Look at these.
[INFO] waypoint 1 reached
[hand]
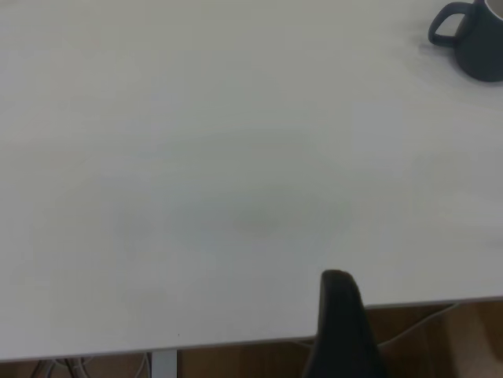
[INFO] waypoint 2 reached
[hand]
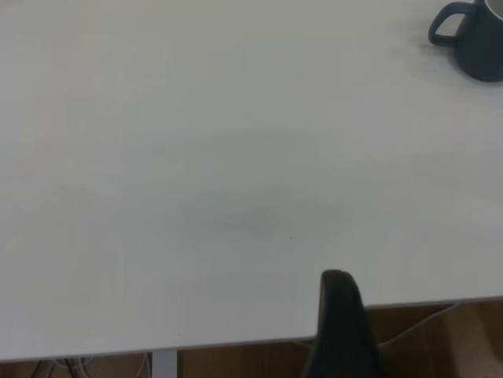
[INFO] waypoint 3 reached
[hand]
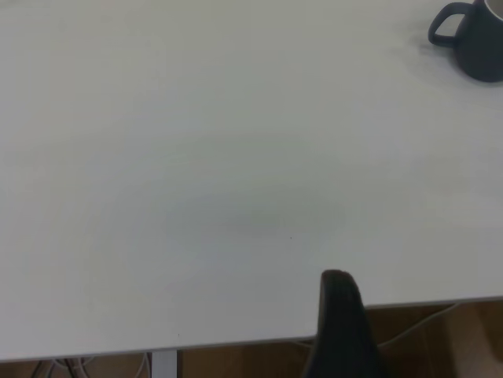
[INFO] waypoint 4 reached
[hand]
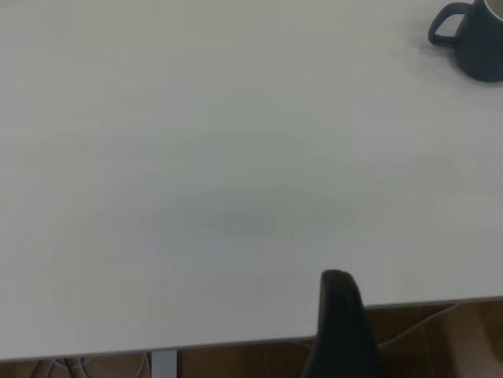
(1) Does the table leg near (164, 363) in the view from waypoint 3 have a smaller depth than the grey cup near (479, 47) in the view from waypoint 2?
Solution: no
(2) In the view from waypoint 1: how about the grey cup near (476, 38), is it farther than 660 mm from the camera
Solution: no
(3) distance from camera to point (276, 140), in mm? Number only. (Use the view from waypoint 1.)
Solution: 532
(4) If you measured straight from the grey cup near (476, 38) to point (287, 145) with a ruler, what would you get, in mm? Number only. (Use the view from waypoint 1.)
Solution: 224
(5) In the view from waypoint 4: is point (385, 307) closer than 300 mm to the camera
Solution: no
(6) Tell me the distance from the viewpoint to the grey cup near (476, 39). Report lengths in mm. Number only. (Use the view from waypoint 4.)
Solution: 506
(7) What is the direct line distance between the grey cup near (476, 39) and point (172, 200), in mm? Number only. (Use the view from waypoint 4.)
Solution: 358
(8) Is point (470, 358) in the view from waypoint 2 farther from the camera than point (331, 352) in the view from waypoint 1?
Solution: yes
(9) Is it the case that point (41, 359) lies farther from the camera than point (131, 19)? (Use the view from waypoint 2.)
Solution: no
